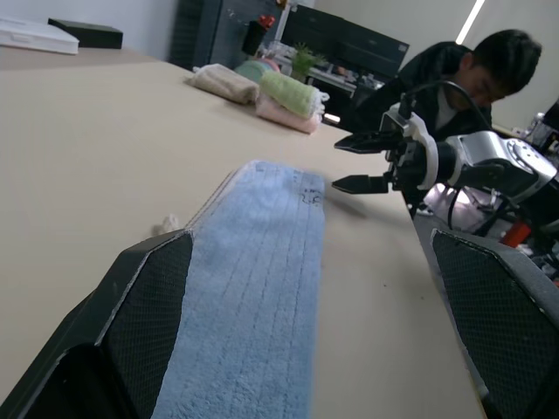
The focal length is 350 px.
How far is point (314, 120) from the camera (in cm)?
69.1
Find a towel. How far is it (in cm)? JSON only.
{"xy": [268, 109], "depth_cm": 66.7}
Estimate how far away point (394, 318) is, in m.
0.268
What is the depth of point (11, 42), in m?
0.534
